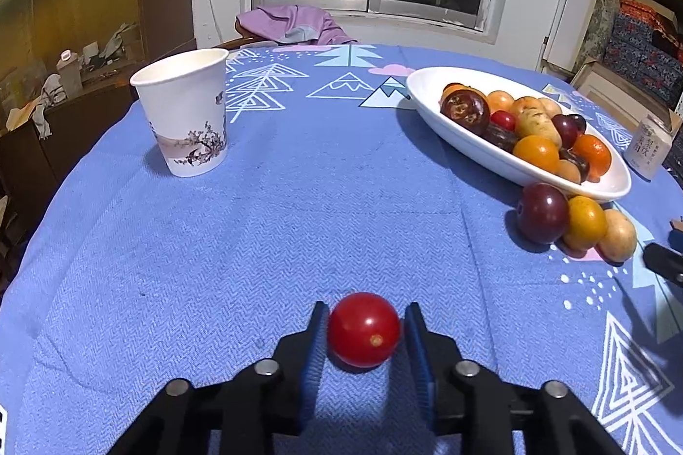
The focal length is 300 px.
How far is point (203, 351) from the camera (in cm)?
11.3
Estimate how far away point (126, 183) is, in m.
0.18
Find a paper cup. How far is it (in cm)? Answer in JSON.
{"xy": [186, 111], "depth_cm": 15.5}
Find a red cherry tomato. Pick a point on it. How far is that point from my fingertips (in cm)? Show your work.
Where the fingertips would meet: at (365, 316), depth ≈ 13.1 cm
Red cherry tomato: at (364, 329), depth ≈ 10.4 cm
Ahead = object depth − fingertip depth = 10.4 − 13.1 = -2.7 cm
Right of the fingertips ≈ 0.0 cm
Down from the fingertips ≈ -0.2 cm
Straight-line distance = √(ahead² + right² + down²) = √((-2.7)² + 0.0² + (-0.2)²) = 2.7 cm
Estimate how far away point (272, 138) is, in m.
0.23
